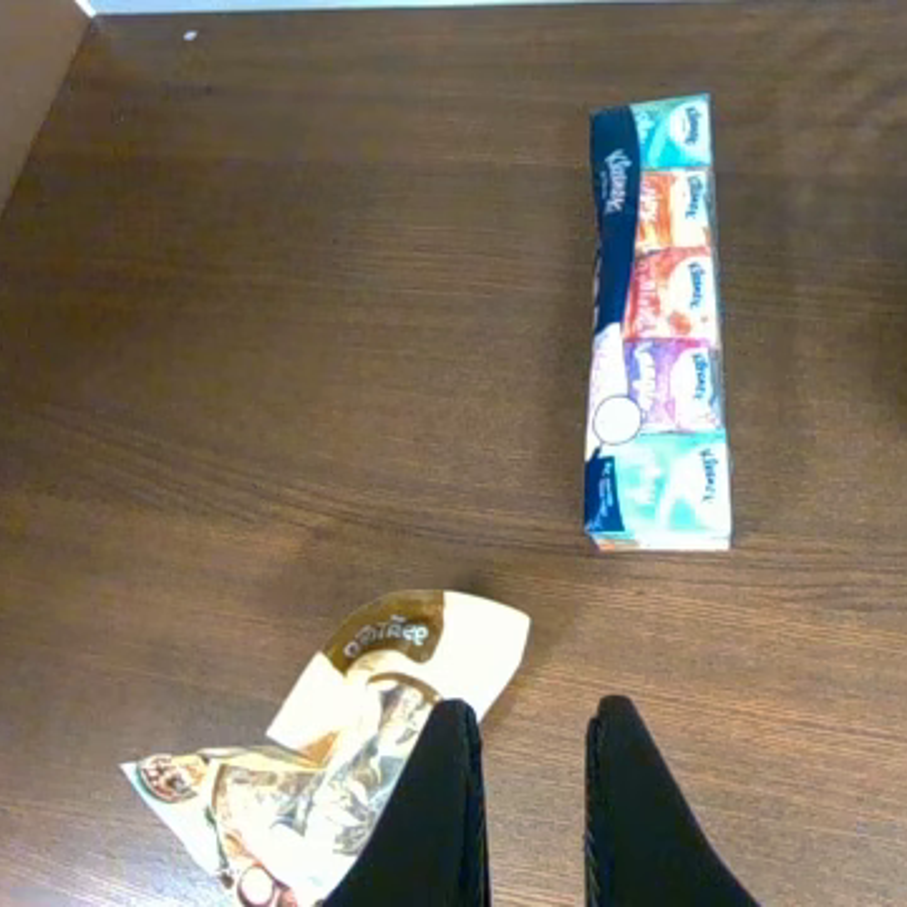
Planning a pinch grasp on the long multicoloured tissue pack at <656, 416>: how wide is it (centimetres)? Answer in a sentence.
Measured across, the long multicoloured tissue pack at <656, 416> comes to 6.7 centimetres.
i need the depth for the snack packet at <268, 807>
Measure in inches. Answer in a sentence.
The snack packet at <268, 807> has a depth from the camera of 16.1 inches.
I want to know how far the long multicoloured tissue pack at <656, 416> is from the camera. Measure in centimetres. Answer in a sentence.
The camera sees the long multicoloured tissue pack at <656, 416> at a depth of 42.5 centimetres.
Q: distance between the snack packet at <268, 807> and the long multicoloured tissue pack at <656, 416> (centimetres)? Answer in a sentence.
Between the snack packet at <268, 807> and the long multicoloured tissue pack at <656, 416>, the distance is 27.8 centimetres.
